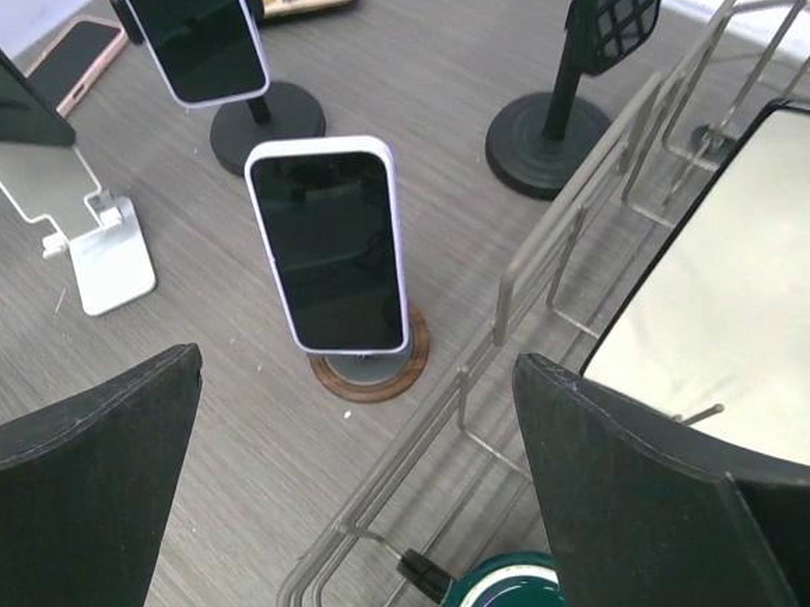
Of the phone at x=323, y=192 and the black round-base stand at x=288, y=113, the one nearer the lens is the phone.
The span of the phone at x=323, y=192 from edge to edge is 0.074 m.
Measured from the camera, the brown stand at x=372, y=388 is 0.403 m away.
